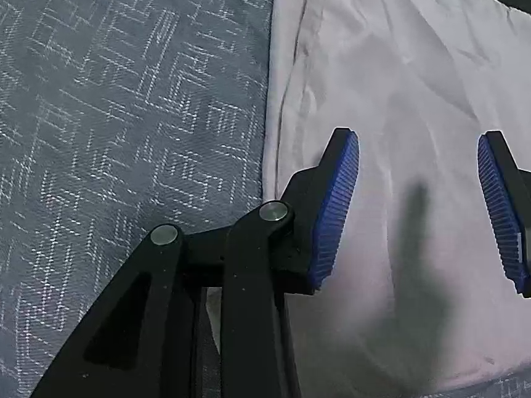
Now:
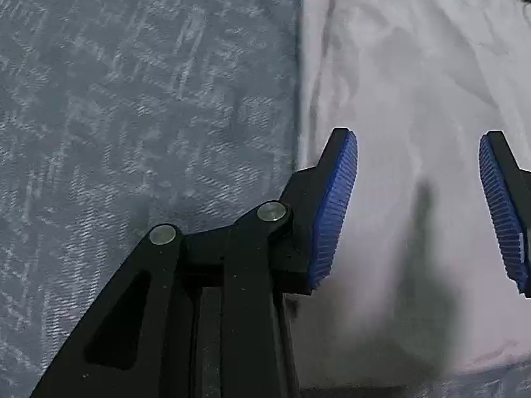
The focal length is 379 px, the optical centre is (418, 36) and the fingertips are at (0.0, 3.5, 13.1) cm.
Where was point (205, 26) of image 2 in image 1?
[175, 29]
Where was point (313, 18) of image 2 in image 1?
[285, 21]
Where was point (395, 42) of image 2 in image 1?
[369, 47]
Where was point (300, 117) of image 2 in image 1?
[269, 124]
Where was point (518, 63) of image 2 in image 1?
[500, 68]
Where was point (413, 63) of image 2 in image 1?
[388, 68]
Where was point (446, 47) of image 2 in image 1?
[424, 52]
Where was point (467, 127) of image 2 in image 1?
[442, 135]
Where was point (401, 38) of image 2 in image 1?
[376, 43]
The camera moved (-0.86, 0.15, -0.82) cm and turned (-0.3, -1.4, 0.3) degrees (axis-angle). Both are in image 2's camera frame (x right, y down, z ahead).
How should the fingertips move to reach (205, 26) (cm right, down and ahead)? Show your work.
Match in image 1: (175, 29)
Lens distortion: too large to triangulate
Estimated depth ≈ 17.7 cm
Right of the camera ≈ -11.2 cm
Down from the camera ≈ -0.5 cm
Offset = (right, down, depth) − fingertips = (-11.2, -0.5, 17.7) − (0.0, 3.5, 13.1) = (-11.2, -4.0, 4.6) cm
Between the fingers? no
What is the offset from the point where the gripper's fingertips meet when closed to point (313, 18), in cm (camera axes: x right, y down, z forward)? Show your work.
Match in image 1: (285, 21)
Lens distortion: too large to triangulate
Estimated depth ≈ 20.2 cm
Right of the camera = (x − centre x) × depth / focal length = (313 − 418) × 20.2 / 379 = -5.6 cm
Down from the camera = (y − centre y) × depth / focal length = (18 − 36) × 20.2 / 379 = -1.0 cm
Offset = (right, down, depth) − fingertips = (-5.6, -1.0, 20.2) − (0.0, 3.5, 13.1) = (-5.6, -4.5, 7.1) cm
Between the fingers? no
